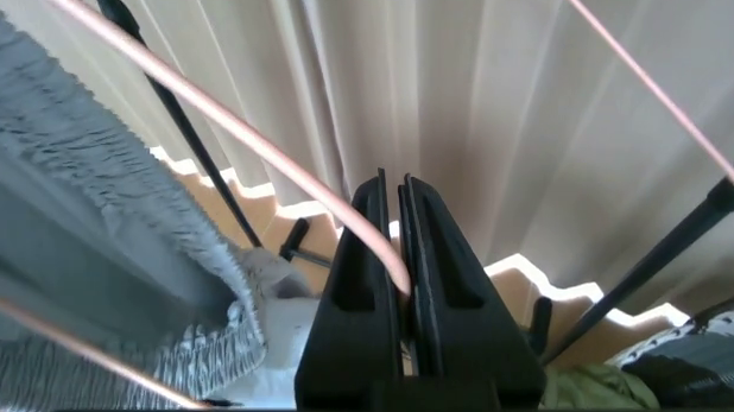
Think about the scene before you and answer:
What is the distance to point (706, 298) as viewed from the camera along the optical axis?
819 mm

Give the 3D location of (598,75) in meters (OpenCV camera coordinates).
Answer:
(0.333, -0.188, 0.554)

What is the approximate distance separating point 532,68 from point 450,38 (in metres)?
0.13

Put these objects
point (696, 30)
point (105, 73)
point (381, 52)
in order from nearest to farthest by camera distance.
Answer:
point (696, 30) → point (381, 52) → point (105, 73)

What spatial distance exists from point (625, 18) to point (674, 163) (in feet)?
0.87

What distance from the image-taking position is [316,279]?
1.20 metres

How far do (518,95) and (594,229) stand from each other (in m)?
0.38

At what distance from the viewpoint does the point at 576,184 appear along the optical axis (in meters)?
0.75

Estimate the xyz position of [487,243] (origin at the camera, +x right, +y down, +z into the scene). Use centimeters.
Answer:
(30.8, 9.8, 98.8)

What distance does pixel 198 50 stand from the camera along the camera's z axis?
792 mm

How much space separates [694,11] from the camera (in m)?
0.45

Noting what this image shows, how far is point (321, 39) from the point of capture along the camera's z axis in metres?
0.65

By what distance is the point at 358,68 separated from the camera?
0.71 meters

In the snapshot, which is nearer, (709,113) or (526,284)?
(709,113)

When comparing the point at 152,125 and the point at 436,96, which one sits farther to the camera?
the point at 152,125

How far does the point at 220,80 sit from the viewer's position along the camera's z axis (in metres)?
0.85

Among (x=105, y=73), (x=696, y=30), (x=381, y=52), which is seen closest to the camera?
(x=696, y=30)

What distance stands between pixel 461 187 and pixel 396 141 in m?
0.19

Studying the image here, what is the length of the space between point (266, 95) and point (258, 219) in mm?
579

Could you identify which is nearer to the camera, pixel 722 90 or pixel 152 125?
pixel 722 90

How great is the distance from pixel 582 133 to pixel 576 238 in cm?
30.8

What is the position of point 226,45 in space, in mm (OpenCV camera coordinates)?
(-278, -317, 762)

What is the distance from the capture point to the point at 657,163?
2.037 ft
